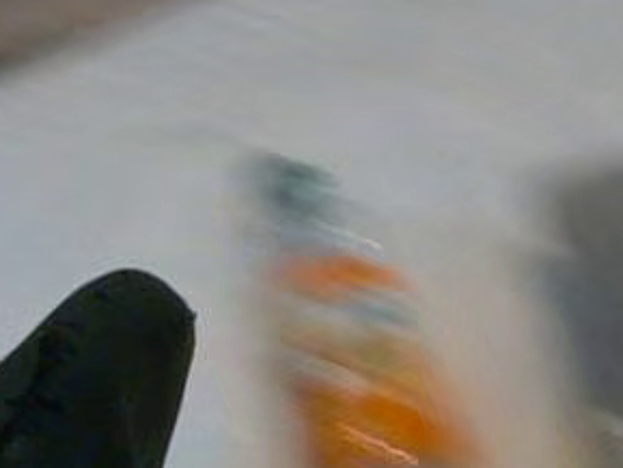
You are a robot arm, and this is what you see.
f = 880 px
i need the depth for the spot at pixel [529, 149]
Use centimetres. Just the number. Answer: 48.6
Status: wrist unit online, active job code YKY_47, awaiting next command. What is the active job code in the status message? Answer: YKY_47
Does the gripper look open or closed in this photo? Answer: Open
For the bottle at pixel [352, 376] and the spot at pixel [3, 177], whose distance to the camera is larger? Answer: spot at pixel [3, 177]
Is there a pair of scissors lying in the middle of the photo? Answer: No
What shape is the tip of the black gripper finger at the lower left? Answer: Rounded
